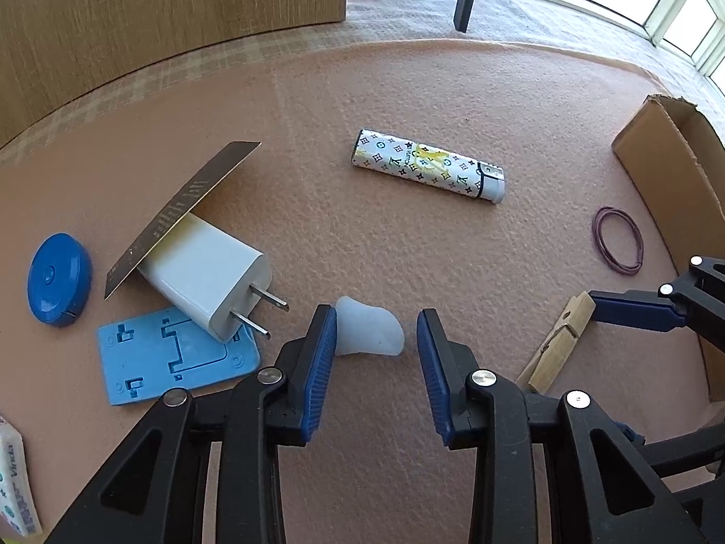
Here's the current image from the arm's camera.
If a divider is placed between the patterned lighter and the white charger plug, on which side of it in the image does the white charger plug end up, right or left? Left
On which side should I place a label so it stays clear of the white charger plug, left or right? Right
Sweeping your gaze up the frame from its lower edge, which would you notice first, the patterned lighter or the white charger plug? The white charger plug
